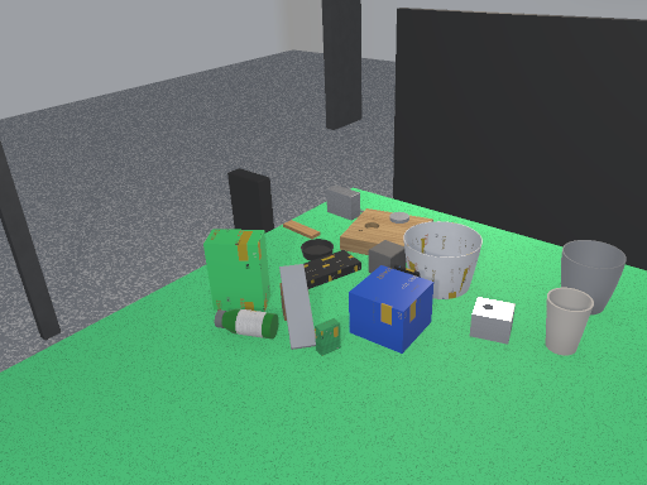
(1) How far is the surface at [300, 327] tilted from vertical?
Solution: 57°
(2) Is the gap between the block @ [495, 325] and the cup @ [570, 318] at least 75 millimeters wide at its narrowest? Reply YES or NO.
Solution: NO
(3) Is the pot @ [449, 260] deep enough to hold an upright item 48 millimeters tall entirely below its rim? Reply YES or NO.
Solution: YES
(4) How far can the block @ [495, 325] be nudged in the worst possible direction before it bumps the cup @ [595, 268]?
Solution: 108 millimeters
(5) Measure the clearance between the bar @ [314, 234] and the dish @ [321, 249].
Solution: 35 millimeters
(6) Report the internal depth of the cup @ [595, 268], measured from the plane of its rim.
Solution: 99 millimeters
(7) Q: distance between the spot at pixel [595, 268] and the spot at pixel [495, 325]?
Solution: 188 millimeters
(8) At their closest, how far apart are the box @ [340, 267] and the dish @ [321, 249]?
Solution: 10 millimeters
